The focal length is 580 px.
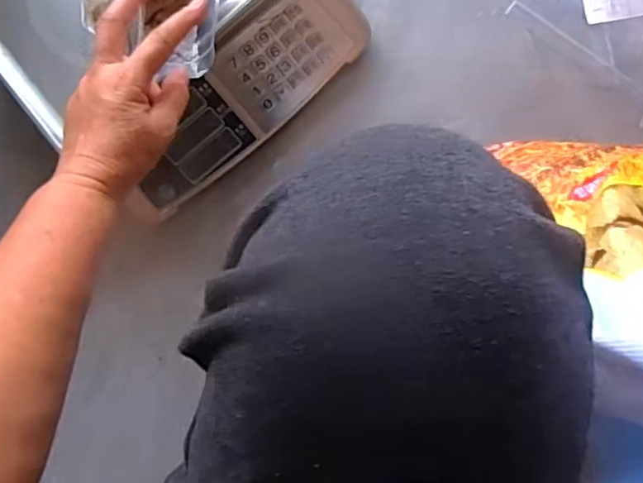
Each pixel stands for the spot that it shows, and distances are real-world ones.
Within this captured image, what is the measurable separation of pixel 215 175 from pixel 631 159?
0.403 metres

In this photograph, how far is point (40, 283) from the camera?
326mm

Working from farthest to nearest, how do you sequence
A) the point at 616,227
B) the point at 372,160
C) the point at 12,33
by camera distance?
the point at 12,33 > the point at 616,227 > the point at 372,160

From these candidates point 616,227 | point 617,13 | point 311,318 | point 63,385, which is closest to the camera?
point 311,318

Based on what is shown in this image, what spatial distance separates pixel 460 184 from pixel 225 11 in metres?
0.424

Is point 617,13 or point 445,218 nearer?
point 445,218

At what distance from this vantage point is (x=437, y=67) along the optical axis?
658 millimetres

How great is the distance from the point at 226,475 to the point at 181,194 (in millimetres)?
432

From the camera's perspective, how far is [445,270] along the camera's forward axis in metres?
0.210

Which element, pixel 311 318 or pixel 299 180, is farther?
pixel 299 180

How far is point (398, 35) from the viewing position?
0.661 metres

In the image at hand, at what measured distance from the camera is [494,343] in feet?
0.704

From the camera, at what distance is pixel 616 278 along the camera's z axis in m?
0.385

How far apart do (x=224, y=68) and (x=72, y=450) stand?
47.0cm

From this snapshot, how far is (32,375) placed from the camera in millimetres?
305

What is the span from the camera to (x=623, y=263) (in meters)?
0.389

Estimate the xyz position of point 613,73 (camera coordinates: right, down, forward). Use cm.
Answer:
(31.9, -18.8, 65.8)

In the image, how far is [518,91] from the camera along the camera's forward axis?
660 millimetres

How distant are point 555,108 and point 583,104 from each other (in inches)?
1.17

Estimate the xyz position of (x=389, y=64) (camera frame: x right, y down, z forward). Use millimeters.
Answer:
(77, -206, 663)

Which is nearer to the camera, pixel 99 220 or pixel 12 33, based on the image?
pixel 99 220

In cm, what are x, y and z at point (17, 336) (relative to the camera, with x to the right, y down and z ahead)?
(-16.2, 5.0, 30.5)

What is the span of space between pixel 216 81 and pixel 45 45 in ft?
0.615
